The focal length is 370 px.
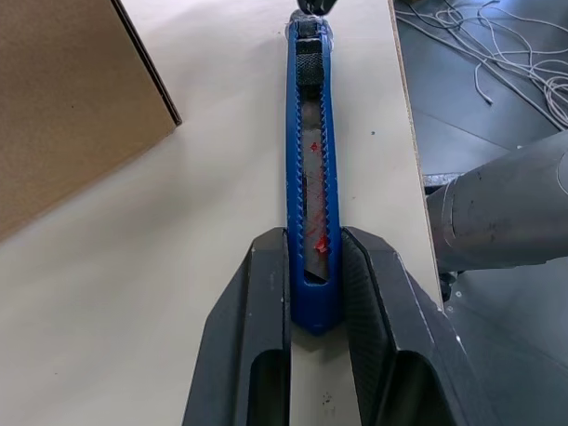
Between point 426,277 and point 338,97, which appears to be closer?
point 426,277

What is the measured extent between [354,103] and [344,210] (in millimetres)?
45

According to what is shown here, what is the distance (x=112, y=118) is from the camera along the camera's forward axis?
108 mm

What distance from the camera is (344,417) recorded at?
8.1 cm

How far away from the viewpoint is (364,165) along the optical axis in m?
0.116

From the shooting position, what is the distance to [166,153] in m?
0.124

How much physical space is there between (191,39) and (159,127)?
0.059 metres

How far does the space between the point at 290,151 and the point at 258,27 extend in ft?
0.247

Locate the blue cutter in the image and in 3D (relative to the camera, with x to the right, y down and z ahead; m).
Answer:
[310, 171], at (0.008, -0.012, 0.109)

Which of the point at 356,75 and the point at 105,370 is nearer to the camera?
the point at 105,370

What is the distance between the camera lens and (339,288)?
8.8 centimetres

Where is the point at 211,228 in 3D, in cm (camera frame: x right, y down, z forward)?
(-2.1, 0.4, 10.8)

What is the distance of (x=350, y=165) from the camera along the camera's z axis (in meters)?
0.117

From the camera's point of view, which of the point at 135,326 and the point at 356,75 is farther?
the point at 356,75

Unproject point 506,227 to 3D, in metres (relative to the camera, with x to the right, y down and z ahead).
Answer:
(0.169, 0.011, 0.277)

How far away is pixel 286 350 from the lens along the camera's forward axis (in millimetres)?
61

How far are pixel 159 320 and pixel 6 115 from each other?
6.4cm

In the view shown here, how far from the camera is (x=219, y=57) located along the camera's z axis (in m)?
0.147
